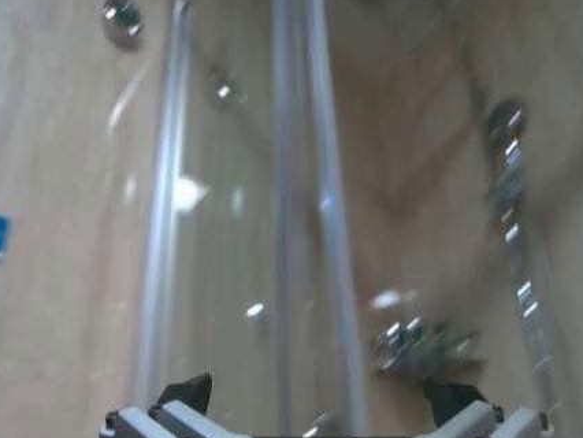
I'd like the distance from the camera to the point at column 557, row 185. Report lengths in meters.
1.183 meters

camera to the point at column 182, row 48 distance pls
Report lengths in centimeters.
113.0 centimeters

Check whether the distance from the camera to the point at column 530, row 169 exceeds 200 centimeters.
No

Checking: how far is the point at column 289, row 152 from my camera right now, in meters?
0.634 meters

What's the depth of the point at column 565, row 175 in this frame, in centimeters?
117.2 centimeters

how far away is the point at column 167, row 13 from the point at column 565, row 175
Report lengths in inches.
43.2 inches

